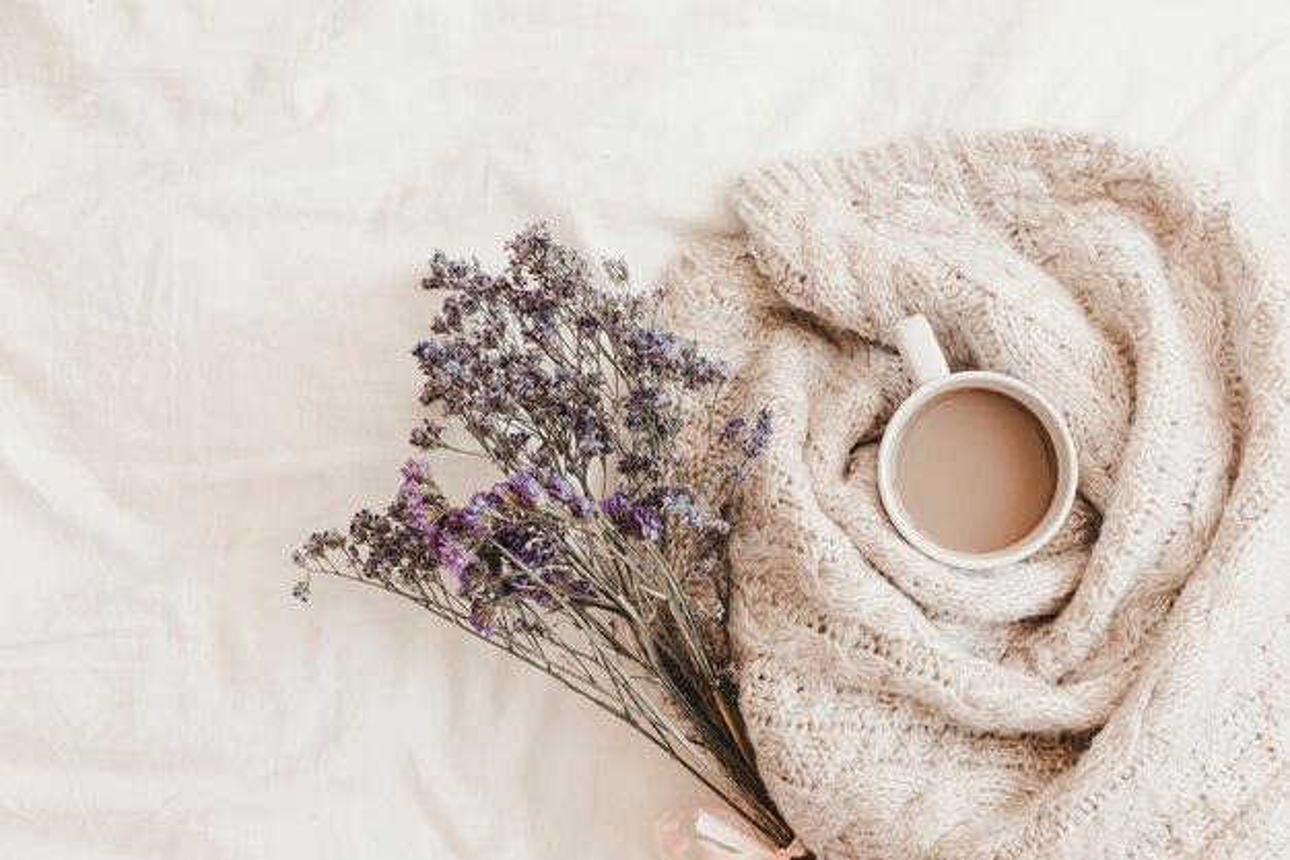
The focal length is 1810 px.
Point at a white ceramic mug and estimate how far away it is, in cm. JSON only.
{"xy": [975, 380], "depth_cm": 79.8}
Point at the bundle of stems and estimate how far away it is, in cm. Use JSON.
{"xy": [580, 504], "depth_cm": 71.2}
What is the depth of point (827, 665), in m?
0.805
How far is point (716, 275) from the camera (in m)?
0.862
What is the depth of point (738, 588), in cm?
83.0
